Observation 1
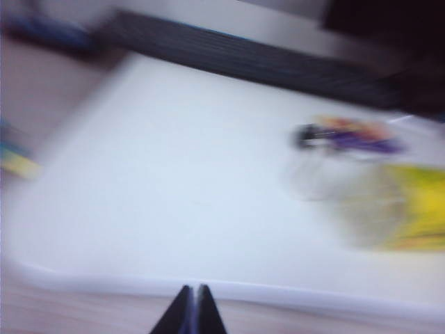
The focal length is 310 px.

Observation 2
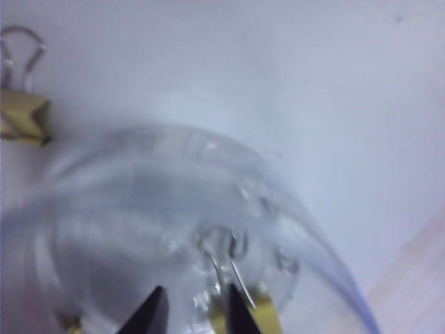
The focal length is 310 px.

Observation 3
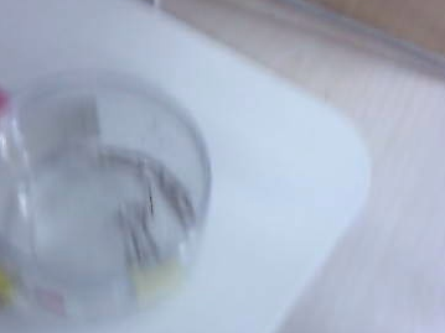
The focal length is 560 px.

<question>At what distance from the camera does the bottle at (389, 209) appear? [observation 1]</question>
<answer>22.0 cm</answer>
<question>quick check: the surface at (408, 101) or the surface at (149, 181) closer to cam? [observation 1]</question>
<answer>The surface at (149, 181)</answer>
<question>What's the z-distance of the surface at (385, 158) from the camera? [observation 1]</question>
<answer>36.7 cm</answer>
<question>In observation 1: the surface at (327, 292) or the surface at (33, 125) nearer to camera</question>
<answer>The surface at (327, 292)</answer>
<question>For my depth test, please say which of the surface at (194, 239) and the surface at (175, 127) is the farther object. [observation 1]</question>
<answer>The surface at (175, 127)</answer>
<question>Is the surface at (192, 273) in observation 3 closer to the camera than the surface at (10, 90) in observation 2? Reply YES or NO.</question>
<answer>NO</answer>
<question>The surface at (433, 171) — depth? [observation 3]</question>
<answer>41.4 cm</answer>
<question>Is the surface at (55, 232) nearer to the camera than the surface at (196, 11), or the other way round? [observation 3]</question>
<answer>The surface at (55, 232)</answer>
